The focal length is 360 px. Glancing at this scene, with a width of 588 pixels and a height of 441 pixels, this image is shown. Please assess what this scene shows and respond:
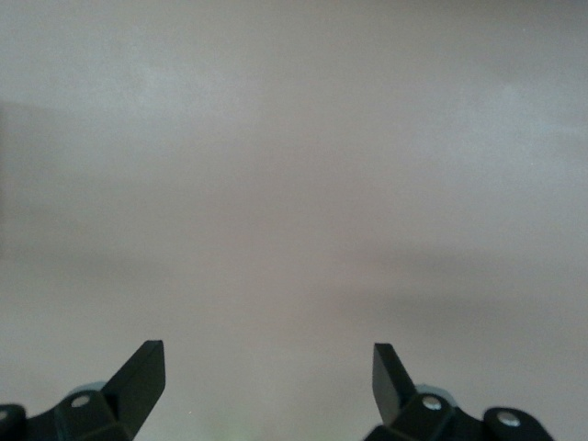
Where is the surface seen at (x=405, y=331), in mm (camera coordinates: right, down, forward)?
(183, 184, 595)

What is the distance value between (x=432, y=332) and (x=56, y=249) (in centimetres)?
63.6

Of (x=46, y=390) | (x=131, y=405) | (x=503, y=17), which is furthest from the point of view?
(x=46, y=390)

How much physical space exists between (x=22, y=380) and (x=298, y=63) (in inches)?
28.01

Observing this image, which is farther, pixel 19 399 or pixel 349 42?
pixel 19 399

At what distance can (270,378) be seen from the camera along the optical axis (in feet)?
2.01

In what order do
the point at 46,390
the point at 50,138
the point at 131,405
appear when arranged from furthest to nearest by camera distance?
the point at 46,390, the point at 50,138, the point at 131,405

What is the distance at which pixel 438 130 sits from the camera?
53.4cm

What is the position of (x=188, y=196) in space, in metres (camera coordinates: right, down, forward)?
(-0.168, -0.040, 0.556)

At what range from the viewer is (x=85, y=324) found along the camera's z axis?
0.60 meters

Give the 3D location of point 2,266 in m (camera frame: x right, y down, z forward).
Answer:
(-0.485, 0.074, 0.581)

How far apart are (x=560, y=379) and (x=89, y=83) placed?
908mm

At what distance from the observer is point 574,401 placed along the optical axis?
24.25 inches

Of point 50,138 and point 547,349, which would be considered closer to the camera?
point 50,138

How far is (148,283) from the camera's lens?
58.4cm

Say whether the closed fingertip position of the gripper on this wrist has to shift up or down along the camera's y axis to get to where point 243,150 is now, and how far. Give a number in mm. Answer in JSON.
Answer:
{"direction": "up", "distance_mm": 169}

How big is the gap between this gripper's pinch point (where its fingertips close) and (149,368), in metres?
0.05

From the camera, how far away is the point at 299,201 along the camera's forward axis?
0.56 metres

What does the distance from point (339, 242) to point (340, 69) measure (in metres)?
0.26

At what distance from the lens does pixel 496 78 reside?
51.9 cm

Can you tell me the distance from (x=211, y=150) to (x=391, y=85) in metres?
0.29

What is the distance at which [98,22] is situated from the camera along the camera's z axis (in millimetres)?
510

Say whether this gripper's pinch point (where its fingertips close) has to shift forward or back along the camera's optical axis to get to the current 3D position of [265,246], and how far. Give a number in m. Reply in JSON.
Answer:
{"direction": "forward", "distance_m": 0.406}

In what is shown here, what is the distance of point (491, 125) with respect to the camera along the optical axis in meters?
0.53

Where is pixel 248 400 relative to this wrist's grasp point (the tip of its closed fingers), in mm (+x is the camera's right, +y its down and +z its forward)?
(-73, 254, 459)

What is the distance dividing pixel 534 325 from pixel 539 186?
9.25 inches
